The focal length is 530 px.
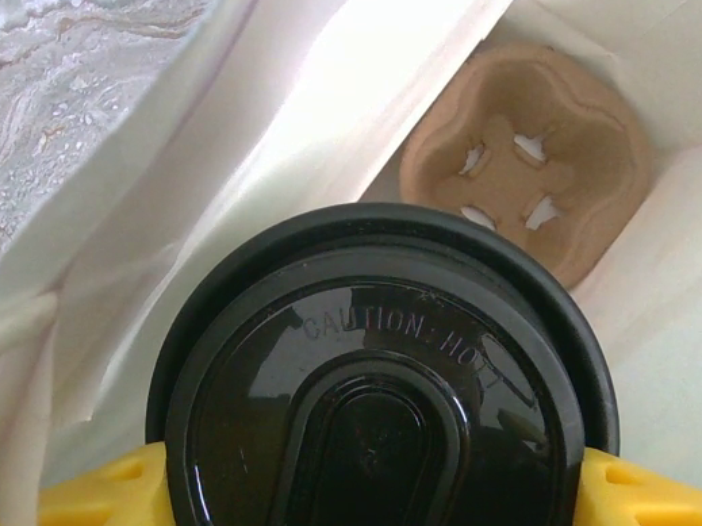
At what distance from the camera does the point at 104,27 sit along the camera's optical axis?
314 millimetres

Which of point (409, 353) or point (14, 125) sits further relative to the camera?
point (14, 125)

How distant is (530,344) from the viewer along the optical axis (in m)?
0.082

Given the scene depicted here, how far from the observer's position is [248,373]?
0.284 feet

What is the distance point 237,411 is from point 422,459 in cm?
3.1

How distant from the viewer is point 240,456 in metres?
0.086

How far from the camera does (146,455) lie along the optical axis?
0.281 feet

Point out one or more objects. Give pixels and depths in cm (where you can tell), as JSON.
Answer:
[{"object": "brown pulp cup carrier", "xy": [532, 157]}, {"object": "takeout coffee", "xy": [383, 421], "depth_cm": 8.5}]

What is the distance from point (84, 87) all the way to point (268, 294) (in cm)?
29.3

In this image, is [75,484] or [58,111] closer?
[75,484]

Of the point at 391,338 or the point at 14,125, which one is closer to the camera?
the point at 391,338

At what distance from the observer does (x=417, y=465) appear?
85 millimetres

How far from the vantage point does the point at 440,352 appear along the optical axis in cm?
8.4

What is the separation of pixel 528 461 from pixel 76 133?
0.322 meters

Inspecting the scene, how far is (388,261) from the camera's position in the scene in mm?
84

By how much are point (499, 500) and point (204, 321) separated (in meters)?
0.059

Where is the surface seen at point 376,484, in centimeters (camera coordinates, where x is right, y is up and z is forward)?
(0.4, -3.6, 8.5)

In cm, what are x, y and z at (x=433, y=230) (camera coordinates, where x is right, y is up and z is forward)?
(1.5, 0.6, 9.4)
